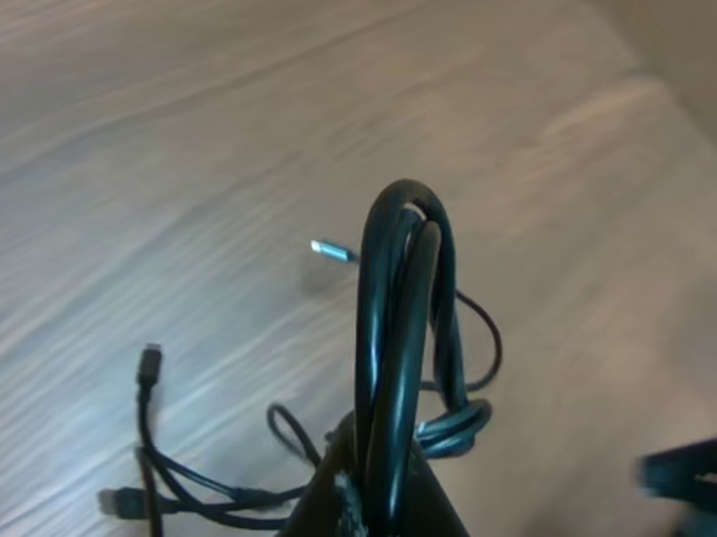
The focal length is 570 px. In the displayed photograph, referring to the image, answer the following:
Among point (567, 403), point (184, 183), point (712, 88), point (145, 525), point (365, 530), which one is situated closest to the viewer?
point (365, 530)

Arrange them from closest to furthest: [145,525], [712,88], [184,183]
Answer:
[145,525]
[184,183]
[712,88]

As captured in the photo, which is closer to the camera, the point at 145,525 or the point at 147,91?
the point at 145,525

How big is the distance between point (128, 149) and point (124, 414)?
21.5 cm

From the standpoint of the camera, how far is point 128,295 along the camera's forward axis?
43.8 centimetres

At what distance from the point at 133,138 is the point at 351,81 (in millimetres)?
219

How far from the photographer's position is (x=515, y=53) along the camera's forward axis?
66.5 centimetres

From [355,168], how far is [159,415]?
27.4 cm

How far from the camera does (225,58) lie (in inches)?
21.16

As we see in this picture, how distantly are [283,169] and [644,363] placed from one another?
408 millimetres

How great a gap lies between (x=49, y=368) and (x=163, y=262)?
10.9 cm

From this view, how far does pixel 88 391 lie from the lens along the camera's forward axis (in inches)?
16.08

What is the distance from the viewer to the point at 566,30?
27.96 inches

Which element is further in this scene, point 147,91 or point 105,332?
point 147,91

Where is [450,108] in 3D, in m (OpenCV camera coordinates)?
(0.100, -0.172, 0.603)

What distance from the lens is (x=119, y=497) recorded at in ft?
1.285

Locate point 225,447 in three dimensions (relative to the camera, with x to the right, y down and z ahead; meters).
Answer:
(-0.097, 0.131, 0.422)

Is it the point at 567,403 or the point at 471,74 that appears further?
the point at 471,74

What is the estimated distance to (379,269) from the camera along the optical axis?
8.8 cm

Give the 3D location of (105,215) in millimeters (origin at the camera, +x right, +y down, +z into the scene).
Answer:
(-198, -42, 454)

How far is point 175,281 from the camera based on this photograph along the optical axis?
0.452 meters

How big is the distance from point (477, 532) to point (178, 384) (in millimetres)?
264

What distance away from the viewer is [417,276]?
0.293 feet
